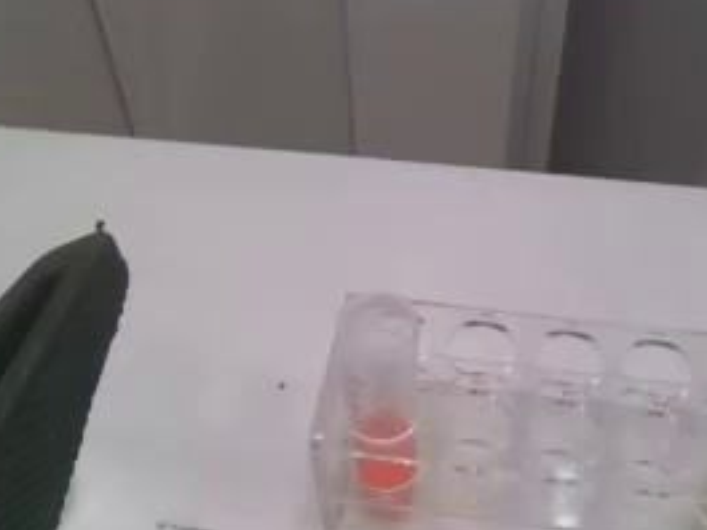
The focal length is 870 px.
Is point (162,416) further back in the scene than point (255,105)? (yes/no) No.
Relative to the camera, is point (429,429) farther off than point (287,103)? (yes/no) No.
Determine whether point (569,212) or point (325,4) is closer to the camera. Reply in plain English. When point (569,212) and point (325,4) are compared by distance to the camera, the closer is point (569,212).
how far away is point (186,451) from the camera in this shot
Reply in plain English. Point (186,451) is at a depth of 410mm.
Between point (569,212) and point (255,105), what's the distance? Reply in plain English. The estimated distance from point (255,105) to point (569,212) is 995mm.
